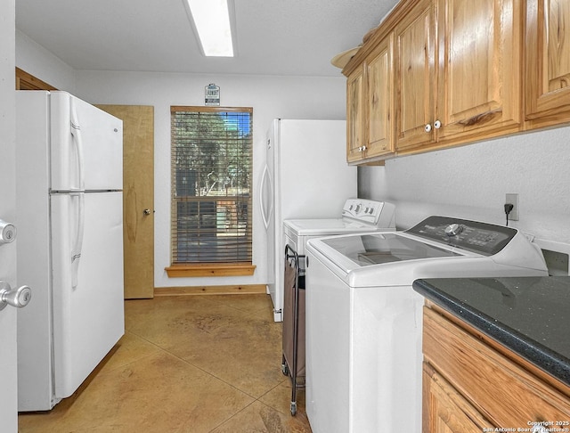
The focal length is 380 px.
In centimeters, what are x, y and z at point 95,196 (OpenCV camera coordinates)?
(-117, -12, 233)

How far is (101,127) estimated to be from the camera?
2.40 metres

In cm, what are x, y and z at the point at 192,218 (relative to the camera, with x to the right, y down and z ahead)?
(-106, 3, 431)

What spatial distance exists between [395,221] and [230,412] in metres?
1.76

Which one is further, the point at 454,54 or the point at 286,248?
the point at 286,248

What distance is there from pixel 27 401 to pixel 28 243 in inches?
33.5

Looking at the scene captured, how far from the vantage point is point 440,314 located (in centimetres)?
91

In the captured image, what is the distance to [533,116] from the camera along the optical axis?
1066 millimetres

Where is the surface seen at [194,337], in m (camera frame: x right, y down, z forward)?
(-0.75, 1.00, 3.11)

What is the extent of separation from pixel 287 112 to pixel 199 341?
105 inches

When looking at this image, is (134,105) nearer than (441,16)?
No

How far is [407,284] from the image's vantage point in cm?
124

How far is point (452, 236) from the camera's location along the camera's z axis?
1.74 meters

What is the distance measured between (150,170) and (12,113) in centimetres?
333

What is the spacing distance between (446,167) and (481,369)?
168 centimetres

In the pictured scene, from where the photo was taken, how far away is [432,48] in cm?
156

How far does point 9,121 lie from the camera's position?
0.93m

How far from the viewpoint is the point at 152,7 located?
271cm

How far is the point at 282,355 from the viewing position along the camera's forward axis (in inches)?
100

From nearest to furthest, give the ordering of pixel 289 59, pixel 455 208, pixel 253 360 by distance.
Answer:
pixel 455 208, pixel 253 360, pixel 289 59

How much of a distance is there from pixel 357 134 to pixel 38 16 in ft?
8.44

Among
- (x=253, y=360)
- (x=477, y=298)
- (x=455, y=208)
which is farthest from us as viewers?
(x=253, y=360)

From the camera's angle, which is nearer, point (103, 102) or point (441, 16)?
point (441, 16)
